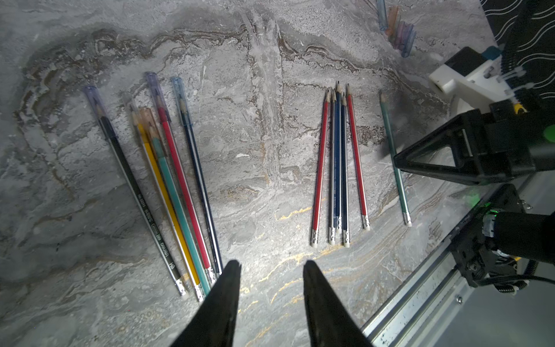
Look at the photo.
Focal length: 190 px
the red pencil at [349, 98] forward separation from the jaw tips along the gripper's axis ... 20.8 centimetres.
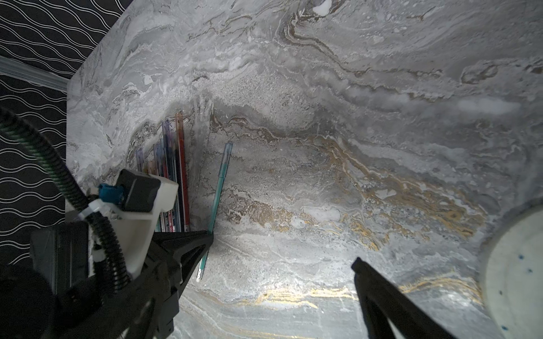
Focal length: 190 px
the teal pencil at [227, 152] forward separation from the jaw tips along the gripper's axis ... 19.2 centimetres.
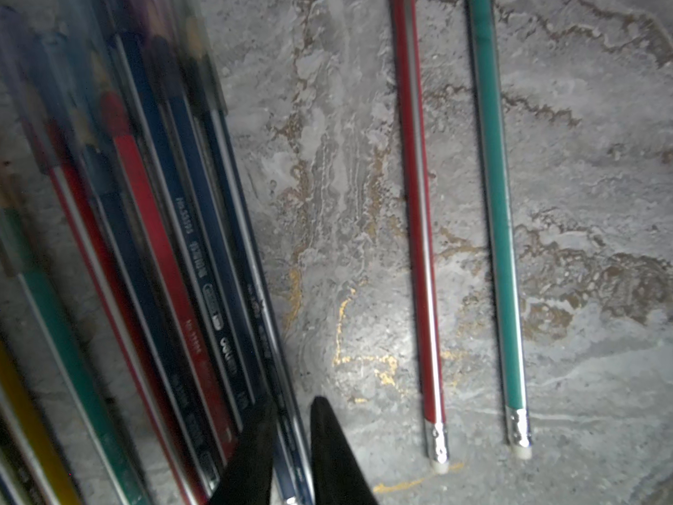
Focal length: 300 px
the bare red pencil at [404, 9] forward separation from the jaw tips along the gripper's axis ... 7.1 centimetres.
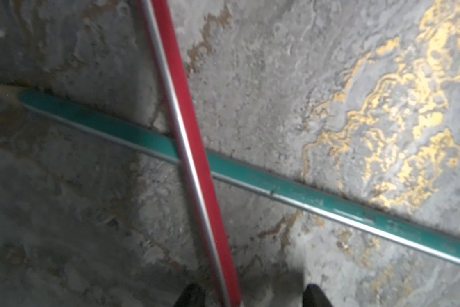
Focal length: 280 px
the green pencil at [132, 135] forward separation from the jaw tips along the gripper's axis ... 1.6 centimetres.
